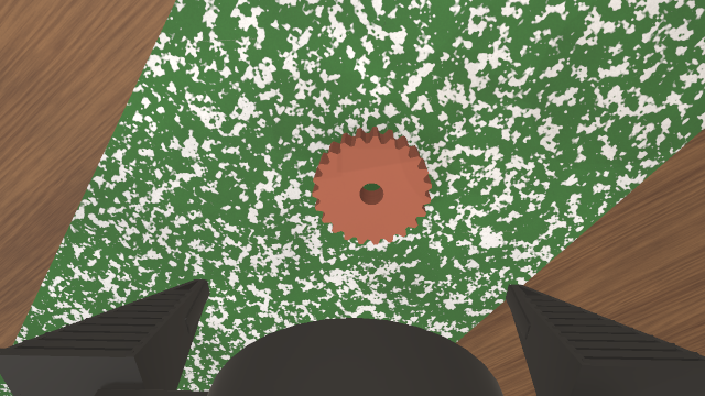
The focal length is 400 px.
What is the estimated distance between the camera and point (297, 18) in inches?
6.56

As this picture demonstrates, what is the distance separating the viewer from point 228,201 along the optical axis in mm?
205

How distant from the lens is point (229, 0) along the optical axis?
165 mm

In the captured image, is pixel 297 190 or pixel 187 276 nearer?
pixel 297 190

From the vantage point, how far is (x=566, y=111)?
0.179m

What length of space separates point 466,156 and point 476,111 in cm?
2.2

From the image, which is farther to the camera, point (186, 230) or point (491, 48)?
point (186, 230)

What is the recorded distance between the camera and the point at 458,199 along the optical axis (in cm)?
19.9

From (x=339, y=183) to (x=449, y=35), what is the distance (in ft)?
0.257

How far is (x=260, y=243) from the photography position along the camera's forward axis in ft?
0.705

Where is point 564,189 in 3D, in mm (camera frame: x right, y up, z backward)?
(103, 4, -195)

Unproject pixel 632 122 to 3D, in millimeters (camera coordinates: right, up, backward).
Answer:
(126, 34, -180)

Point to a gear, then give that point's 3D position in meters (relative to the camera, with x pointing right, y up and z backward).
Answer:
(379, 168), at (0.012, 0.013, -0.177)

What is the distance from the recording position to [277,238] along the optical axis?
21.3cm

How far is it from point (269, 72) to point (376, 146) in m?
0.058

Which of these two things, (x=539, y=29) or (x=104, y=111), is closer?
(x=539, y=29)

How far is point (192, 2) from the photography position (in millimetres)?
166

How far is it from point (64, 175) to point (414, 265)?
0.187 meters
